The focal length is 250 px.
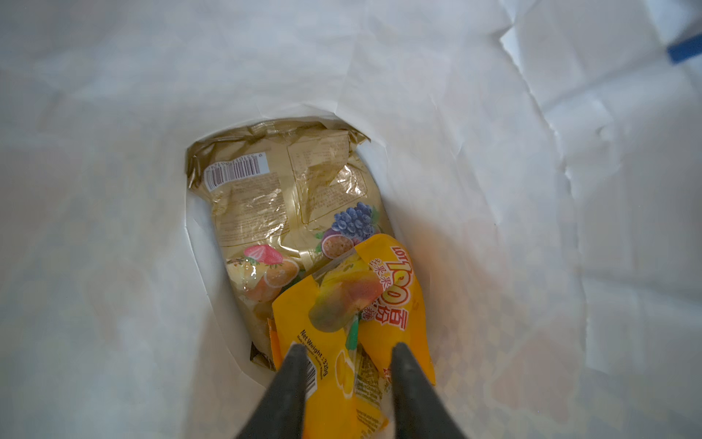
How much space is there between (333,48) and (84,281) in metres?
0.18

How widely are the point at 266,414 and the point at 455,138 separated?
18.1 cm

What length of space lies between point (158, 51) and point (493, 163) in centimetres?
19.1

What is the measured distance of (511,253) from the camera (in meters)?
0.17

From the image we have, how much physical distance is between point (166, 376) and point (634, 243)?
0.27m

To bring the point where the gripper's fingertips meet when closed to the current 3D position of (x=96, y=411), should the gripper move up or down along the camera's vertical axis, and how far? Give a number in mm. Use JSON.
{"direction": "down", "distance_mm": 39}

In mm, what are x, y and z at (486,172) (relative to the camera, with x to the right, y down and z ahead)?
(95, -30, 168)

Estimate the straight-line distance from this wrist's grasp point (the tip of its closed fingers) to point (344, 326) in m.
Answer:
0.10

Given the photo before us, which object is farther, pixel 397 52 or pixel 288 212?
pixel 288 212

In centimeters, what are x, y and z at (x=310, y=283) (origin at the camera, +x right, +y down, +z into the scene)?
(-3.3, 5.4, 22.0)

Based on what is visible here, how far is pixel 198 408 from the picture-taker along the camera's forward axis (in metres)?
0.18

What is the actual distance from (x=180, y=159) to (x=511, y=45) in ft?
0.81

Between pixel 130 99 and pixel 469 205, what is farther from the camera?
pixel 469 205

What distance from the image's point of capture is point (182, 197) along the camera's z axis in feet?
0.74

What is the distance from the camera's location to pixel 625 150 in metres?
0.10

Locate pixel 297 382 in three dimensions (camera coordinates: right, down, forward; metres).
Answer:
(-0.016, 0.047, 0.075)

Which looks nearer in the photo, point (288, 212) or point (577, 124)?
point (577, 124)

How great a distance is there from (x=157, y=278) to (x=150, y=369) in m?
0.06

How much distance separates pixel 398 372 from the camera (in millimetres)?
81

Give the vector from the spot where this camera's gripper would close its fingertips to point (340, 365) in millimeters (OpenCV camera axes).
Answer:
(-5, 49, 86)

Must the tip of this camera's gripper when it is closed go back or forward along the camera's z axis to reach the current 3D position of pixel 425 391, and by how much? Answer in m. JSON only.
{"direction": "back", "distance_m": 0.024}

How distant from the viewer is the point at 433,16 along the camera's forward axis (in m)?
0.11

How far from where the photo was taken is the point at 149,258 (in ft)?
0.59

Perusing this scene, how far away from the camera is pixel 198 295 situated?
0.23m

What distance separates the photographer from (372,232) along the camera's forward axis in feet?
0.87

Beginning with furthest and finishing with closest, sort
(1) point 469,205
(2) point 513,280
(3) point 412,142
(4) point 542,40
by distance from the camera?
1. (3) point 412,142
2. (1) point 469,205
3. (2) point 513,280
4. (4) point 542,40

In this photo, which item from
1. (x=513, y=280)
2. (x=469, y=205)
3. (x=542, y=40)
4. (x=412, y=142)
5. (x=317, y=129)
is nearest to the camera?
(x=542, y=40)
